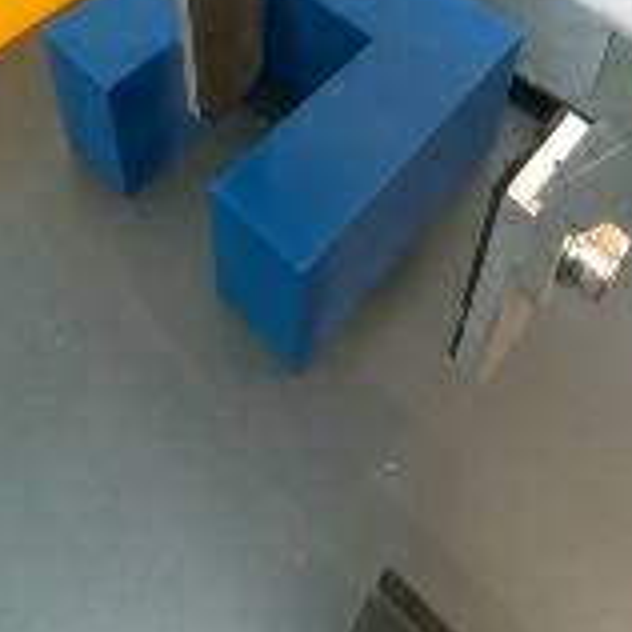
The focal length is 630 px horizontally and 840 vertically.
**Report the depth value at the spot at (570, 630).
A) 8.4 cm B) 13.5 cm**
B

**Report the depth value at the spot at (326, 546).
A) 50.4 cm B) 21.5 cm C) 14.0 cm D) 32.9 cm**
C

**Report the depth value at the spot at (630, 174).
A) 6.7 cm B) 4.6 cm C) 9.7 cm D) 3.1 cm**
C

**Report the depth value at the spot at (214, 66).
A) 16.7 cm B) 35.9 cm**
A

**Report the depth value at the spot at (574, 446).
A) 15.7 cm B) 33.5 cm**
A

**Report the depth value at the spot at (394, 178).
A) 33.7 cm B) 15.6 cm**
B

